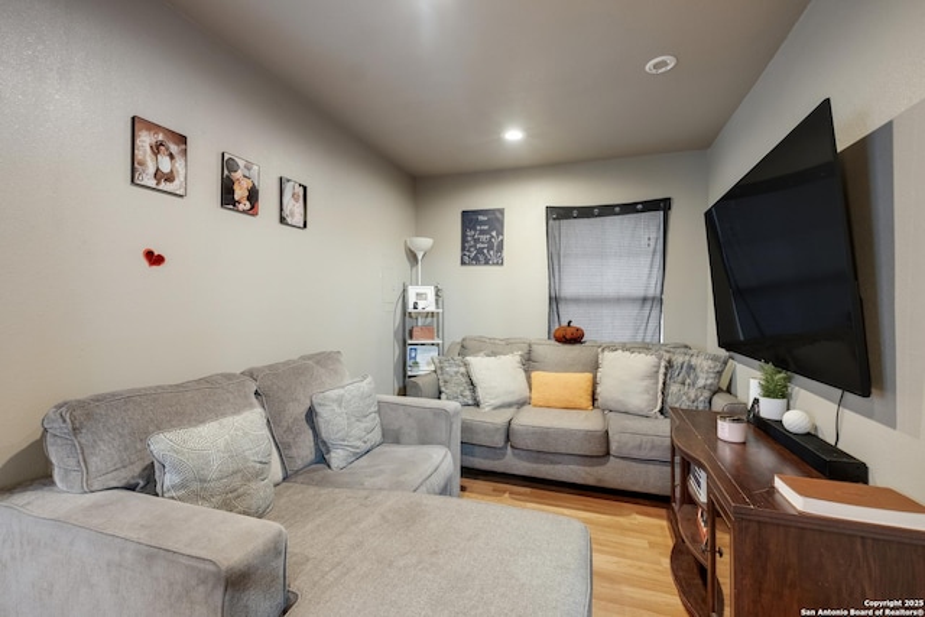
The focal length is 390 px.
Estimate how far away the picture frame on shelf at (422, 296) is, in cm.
352.7
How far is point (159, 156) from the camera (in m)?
1.611
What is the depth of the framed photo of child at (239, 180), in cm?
199.1
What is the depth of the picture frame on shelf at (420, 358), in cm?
345.5
